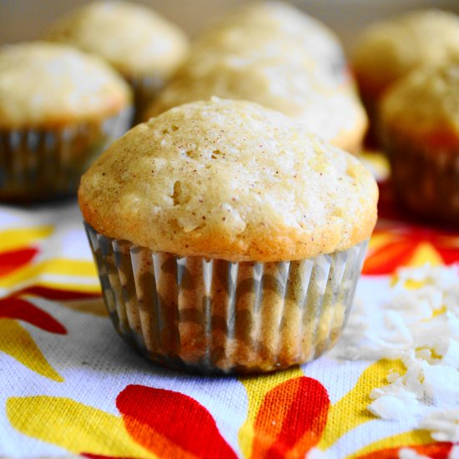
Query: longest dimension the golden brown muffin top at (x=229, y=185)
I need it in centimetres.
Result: The estimate for the length of the golden brown muffin top at (x=229, y=185) is 6.8 centimetres.
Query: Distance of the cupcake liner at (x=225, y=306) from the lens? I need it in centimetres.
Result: The cupcake liner at (x=225, y=306) has a depth from the camera of 24.4 centimetres.
